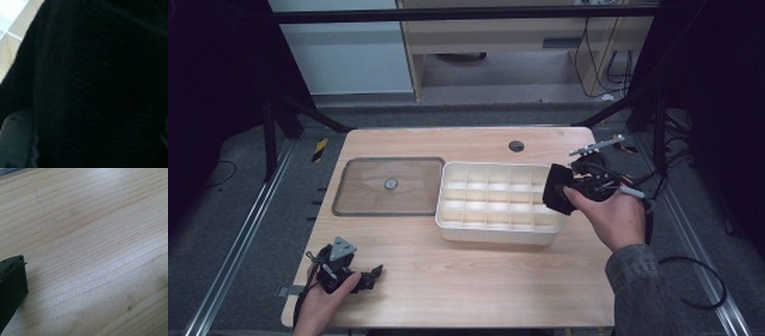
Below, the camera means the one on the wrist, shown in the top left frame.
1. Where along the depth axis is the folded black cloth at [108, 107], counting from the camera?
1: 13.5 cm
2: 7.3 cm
2
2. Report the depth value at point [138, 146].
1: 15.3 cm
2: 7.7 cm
2
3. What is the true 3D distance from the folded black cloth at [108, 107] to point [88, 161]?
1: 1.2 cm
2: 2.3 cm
1
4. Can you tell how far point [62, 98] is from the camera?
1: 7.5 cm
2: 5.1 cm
1
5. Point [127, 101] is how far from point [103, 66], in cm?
0.9 cm
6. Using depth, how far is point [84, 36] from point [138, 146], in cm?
2.5 cm
